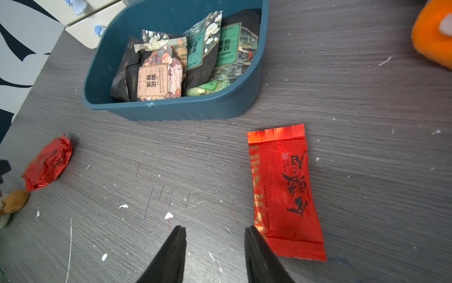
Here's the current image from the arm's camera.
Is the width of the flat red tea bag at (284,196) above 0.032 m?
Yes
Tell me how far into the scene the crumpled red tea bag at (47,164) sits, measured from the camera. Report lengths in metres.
0.268 m, roughly.
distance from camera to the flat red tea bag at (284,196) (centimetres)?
Roughly 14.1 cm.
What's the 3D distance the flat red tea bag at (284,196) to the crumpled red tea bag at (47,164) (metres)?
Just about 0.371 m.
